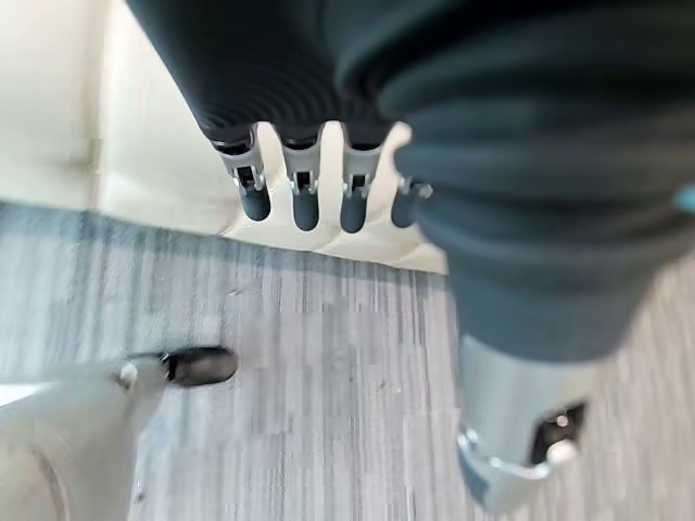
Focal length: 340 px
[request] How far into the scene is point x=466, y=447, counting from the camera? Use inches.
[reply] About 3.2 in
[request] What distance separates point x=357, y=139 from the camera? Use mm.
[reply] About 128 mm
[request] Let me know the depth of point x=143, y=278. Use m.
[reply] About 0.608 m
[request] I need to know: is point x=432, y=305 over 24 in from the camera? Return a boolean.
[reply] True
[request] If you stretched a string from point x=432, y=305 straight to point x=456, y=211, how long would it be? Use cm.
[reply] About 98.4 cm
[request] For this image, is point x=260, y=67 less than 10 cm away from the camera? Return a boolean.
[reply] True
